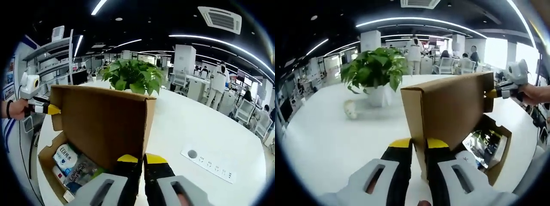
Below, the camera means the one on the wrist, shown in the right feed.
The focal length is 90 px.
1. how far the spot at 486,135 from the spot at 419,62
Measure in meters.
2.81 metres.
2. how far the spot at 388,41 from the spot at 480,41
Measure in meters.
6.27 metres.
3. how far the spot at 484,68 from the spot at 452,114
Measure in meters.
5.24 metres.
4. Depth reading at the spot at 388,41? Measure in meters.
5.12 metres.
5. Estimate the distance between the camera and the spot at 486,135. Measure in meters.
0.23 metres.
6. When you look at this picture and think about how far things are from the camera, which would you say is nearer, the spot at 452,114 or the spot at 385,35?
The spot at 452,114.
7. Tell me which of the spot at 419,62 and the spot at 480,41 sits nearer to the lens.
The spot at 419,62.
